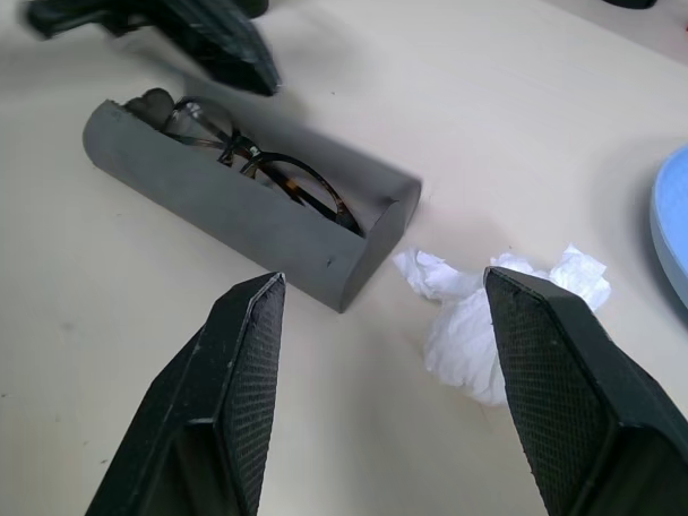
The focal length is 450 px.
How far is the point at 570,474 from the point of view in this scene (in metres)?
0.066

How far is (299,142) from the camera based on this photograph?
0.783 ft

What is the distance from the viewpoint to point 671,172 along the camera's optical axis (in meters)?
0.245

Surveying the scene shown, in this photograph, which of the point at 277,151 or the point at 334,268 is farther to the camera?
the point at 277,151

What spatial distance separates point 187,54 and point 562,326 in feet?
0.711

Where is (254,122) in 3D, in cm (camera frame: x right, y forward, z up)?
(-5.0, 24.8, 7.5)

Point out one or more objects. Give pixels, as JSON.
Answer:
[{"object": "wire-framed glasses", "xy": [268, 166]}]

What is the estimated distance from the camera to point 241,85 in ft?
0.718

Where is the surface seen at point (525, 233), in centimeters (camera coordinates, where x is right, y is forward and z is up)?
(8.9, 22.1, 1.2)

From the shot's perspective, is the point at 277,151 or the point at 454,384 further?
the point at 277,151

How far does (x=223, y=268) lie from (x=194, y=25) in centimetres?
11.1

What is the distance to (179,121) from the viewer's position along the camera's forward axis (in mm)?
243

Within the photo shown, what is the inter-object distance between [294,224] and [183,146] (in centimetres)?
6.7

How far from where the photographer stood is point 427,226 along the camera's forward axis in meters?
0.218

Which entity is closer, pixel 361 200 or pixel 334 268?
pixel 334 268

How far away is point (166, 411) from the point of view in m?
0.060

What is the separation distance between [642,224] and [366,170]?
145 millimetres

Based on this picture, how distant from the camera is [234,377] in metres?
0.065
